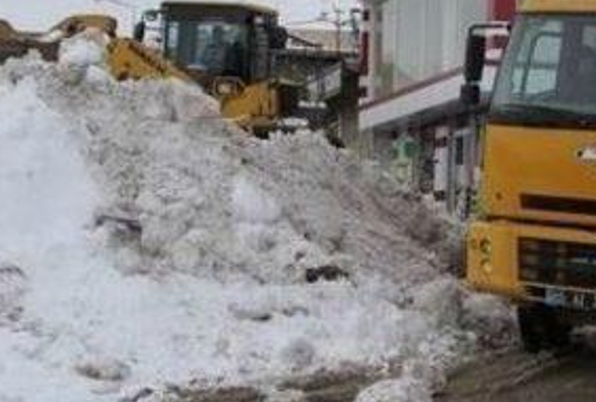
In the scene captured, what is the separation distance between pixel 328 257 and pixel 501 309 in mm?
1778

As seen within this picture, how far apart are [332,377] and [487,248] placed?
1624 millimetres

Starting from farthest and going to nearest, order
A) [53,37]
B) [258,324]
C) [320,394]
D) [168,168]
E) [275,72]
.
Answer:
[275,72]
[53,37]
[168,168]
[258,324]
[320,394]

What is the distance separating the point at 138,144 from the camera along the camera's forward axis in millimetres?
16315

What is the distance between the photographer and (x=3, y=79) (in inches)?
678

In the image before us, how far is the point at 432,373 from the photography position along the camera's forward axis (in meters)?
12.1

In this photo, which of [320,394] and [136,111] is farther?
[136,111]

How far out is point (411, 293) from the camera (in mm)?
14876

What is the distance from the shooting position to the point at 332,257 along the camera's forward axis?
15.1 metres

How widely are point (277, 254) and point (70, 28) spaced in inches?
437

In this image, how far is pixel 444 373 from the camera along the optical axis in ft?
40.4

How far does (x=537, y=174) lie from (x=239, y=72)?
696 inches

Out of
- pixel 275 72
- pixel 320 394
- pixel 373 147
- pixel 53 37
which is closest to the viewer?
pixel 320 394

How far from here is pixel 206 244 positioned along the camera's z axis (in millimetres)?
14395

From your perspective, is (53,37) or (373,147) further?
(373,147)

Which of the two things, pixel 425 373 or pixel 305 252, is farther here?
pixel 305 252

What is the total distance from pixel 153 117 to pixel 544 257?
6.64 m

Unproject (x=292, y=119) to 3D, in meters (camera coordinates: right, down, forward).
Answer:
(-0.10, -1.52, 28.82)

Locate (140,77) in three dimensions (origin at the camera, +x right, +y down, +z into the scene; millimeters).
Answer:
(-2189, -1722, 21581)

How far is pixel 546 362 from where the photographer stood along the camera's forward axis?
13049 millimetres

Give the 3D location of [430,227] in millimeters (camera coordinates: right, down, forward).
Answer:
(1599, 320, 18622)

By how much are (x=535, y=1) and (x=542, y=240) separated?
2.09 m

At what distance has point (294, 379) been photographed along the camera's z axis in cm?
1185
